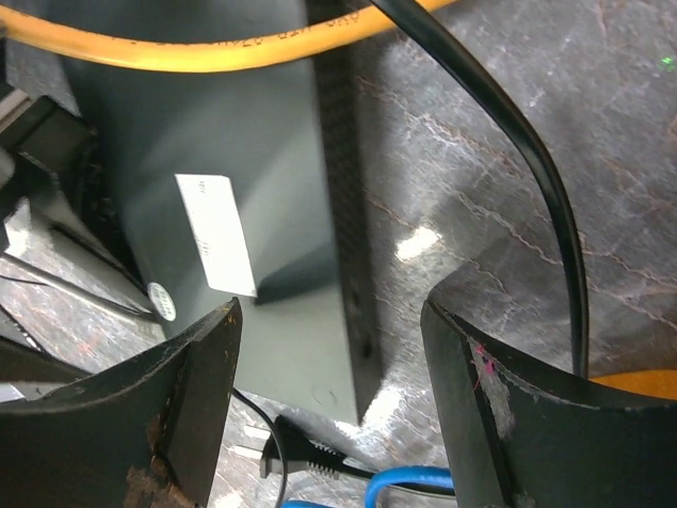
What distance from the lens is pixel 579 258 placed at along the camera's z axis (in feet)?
0.373

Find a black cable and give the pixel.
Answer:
(540, 161)

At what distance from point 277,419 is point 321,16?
0.199 m

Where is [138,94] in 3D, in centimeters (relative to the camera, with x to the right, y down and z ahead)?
(-6.4, -5.1, 13.1)

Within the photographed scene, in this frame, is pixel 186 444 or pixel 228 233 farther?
pixel 228 233

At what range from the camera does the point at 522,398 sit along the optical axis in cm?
7.2

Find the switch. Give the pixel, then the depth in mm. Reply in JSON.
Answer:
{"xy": [264, 211], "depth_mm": 128}

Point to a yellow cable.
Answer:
[211,51]

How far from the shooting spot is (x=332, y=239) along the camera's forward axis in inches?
4.92

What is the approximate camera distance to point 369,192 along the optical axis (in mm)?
140

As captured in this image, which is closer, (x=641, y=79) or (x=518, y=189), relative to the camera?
(x=641, y=79)

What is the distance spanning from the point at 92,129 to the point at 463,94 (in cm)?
12.1

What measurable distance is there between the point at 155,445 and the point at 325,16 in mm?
106

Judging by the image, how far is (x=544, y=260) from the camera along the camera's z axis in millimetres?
125

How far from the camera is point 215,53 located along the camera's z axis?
9.3 centimetres

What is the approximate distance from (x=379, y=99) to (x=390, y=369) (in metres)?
0.108

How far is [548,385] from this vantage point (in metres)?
0.077

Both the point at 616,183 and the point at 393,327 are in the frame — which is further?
the point at 393,327

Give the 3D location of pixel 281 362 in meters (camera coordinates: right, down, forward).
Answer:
(-0.022, 0.042, 0.162)

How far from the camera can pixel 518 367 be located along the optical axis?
0.088 meters
